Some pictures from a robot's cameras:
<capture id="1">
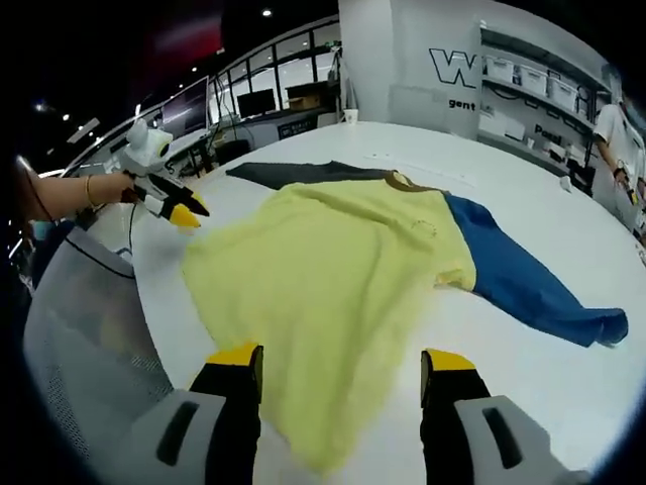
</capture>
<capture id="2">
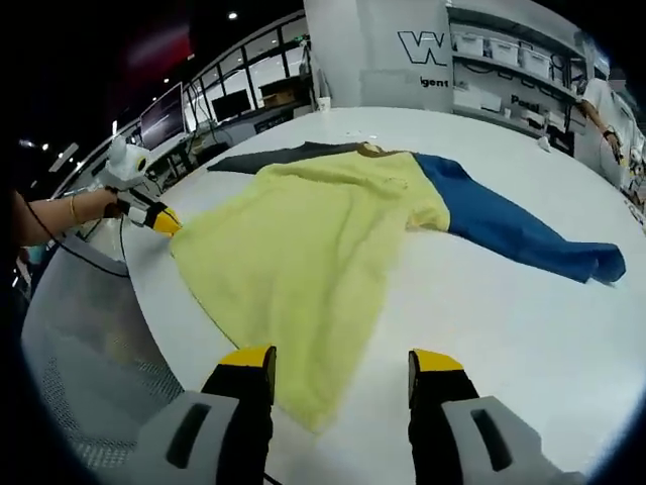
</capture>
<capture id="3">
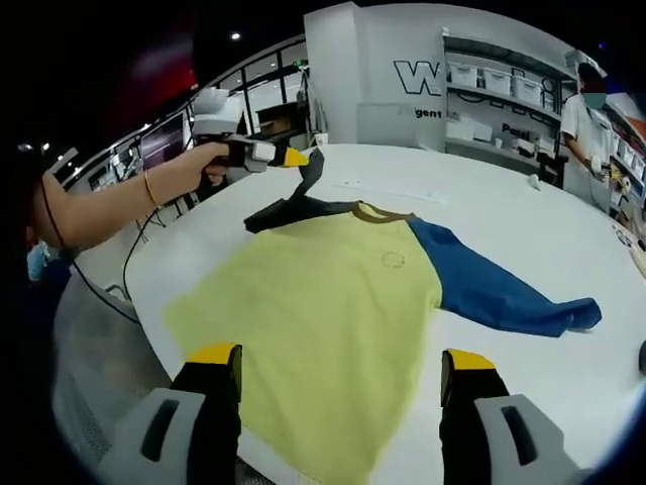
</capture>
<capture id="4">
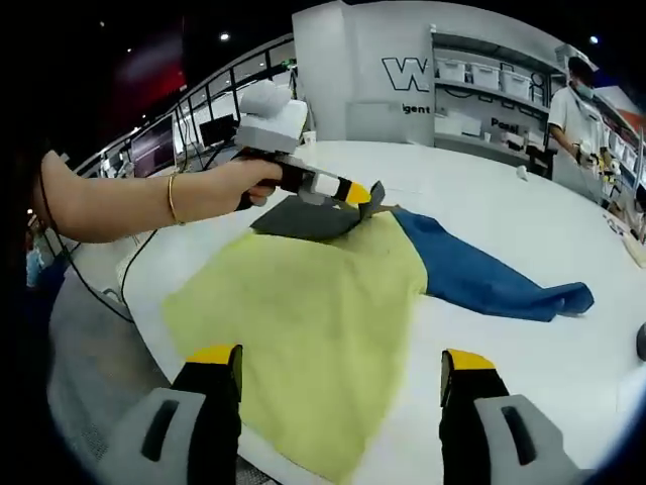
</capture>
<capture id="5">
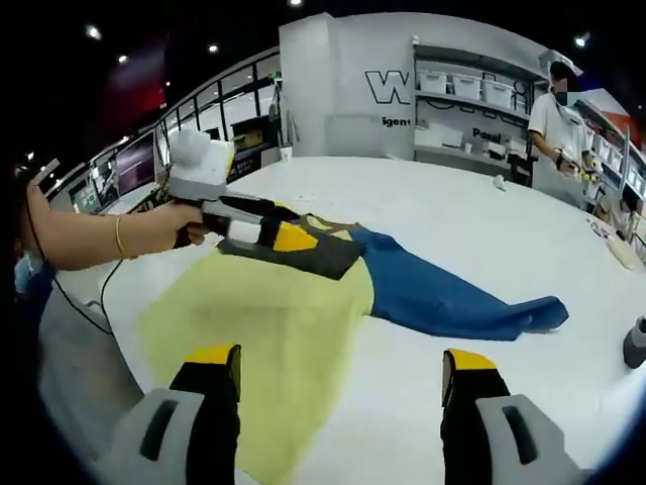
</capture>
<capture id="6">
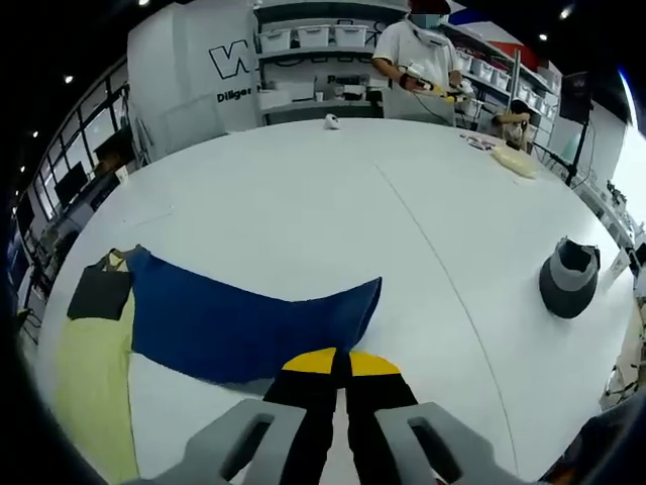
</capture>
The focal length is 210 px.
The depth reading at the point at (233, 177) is 45 centimetres.
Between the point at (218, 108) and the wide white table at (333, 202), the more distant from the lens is the point at (218, 108).
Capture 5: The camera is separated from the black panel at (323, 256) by 36 centimetres.
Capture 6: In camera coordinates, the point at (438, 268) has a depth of 25 centimetres.
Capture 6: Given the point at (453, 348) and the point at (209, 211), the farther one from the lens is the point at (209, 211).
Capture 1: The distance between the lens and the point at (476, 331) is 16 centimetres.
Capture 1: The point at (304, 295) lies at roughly 21 centimetres from the camera.
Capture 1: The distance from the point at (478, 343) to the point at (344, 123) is 116 centimetres.
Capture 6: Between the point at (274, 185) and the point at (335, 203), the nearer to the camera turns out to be the point at (335, 203).
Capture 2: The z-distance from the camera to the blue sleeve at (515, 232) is 17 centimetres.
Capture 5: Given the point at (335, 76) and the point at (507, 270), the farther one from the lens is the point at (335, 76).
